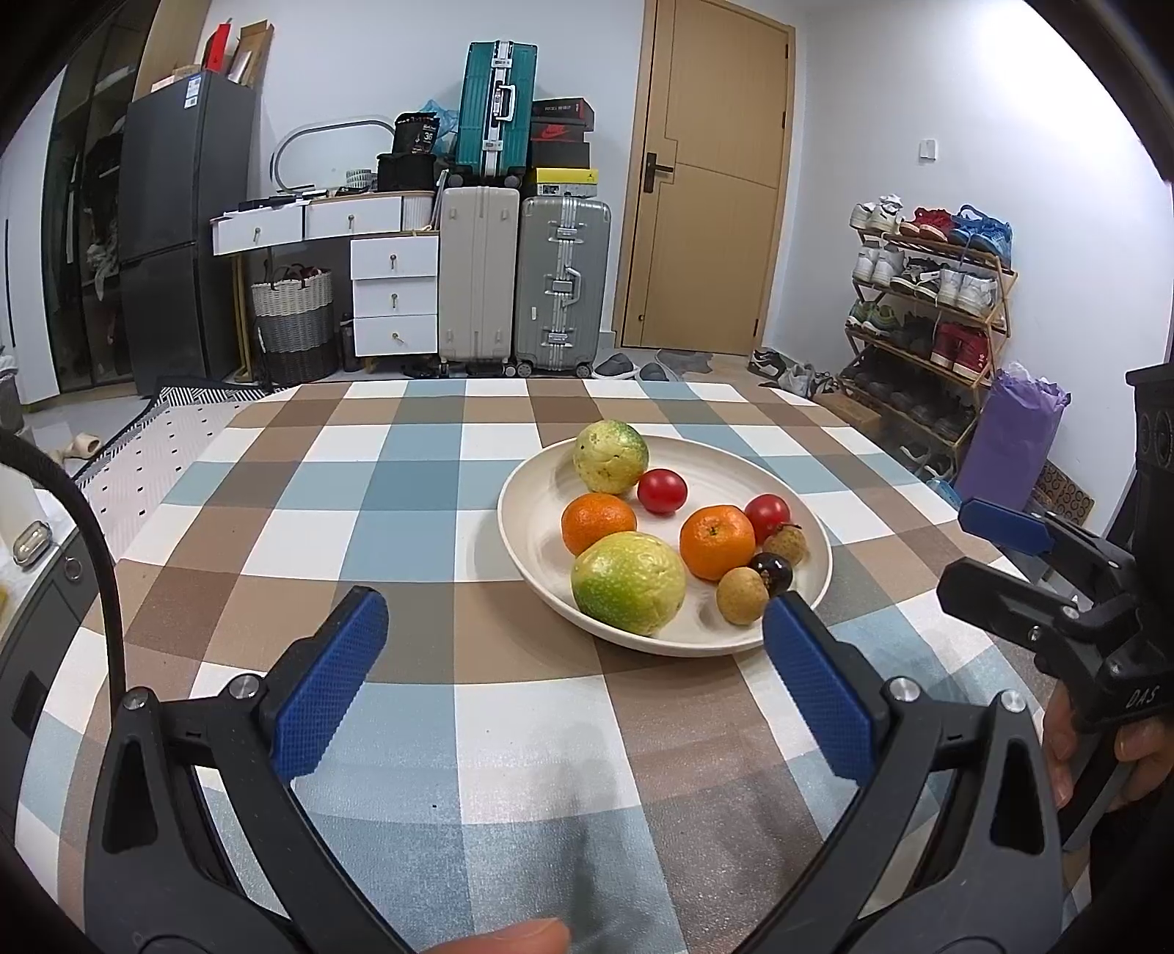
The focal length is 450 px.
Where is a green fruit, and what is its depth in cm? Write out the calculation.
Location: (629, 577)
Endpoints: (575, 562), (683, 598)
Size in pixels = √((683 − 575)² + (598 − 562)²) = 114 px
Real size ≈ 4.9 cm
Distance from the camera = focal length × real size / size in pixels = 450 × 4.9 / 114 = 19.3 cm
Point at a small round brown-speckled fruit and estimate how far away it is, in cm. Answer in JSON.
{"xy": [743, 594], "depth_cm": 20.0}
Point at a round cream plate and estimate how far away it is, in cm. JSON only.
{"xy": [540, 488], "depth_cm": 29.1}
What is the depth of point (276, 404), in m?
0.393
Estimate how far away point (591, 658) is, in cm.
19.2
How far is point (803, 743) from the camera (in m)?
0.150
